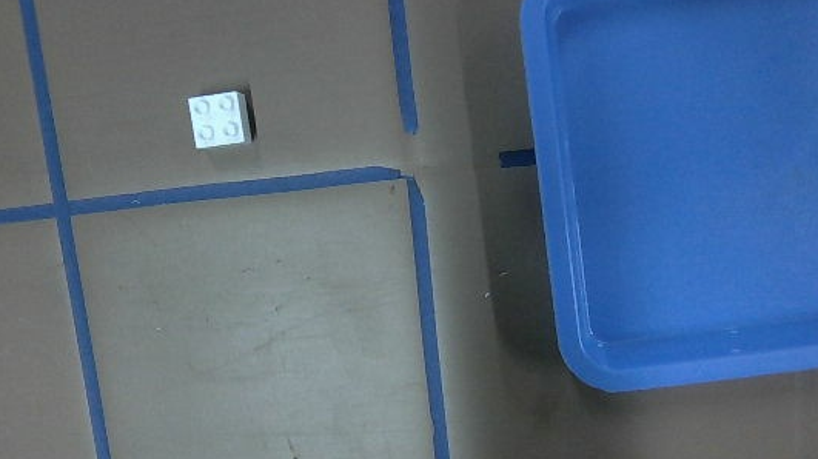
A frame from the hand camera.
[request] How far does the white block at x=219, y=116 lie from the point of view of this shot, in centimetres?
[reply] Close to 45.9 cm.
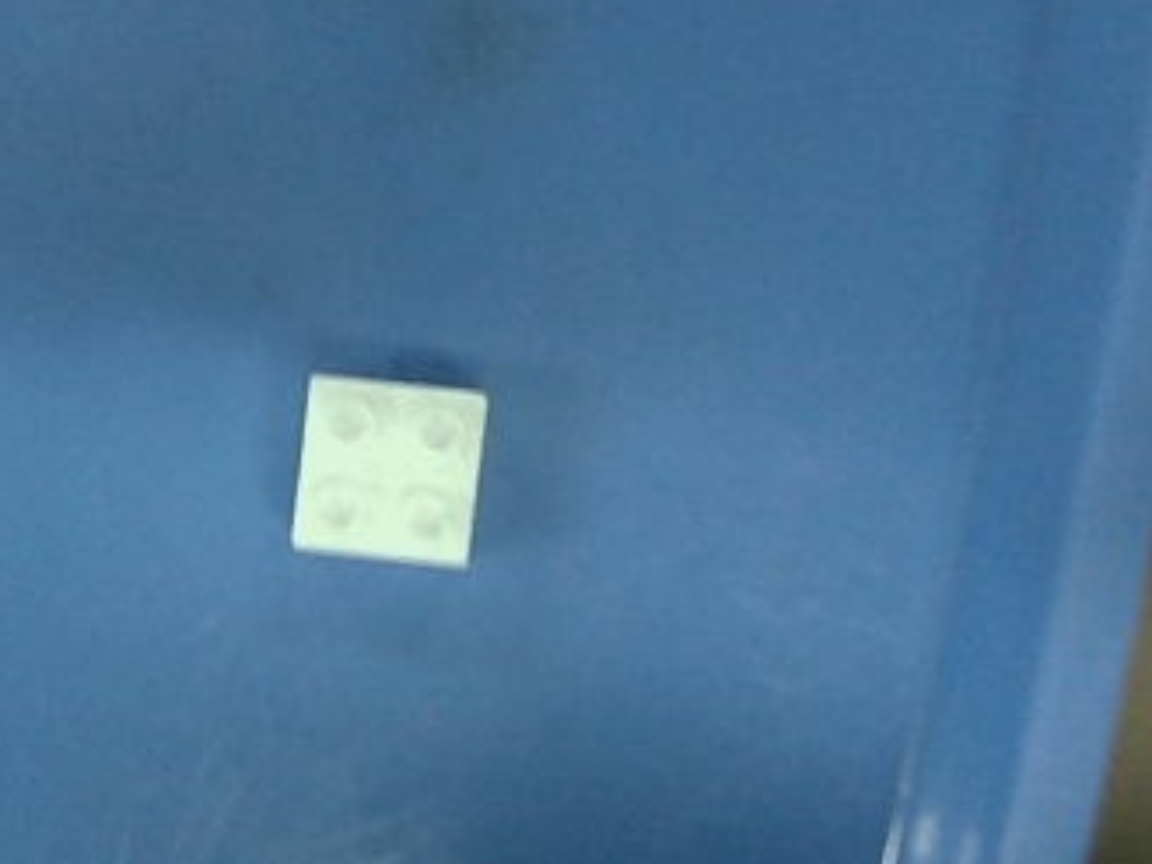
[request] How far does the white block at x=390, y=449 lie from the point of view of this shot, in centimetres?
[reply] Close to 31.3 cm.
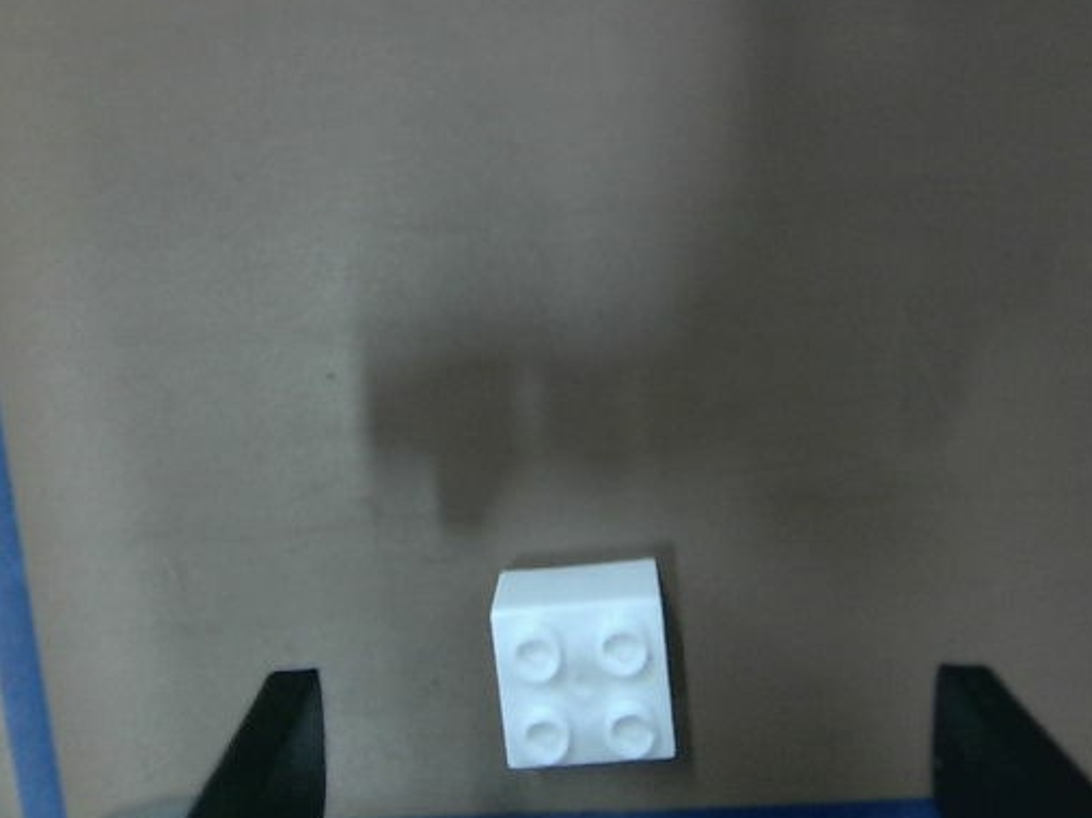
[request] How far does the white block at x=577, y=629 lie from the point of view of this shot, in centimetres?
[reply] Close to 18.3 cm.
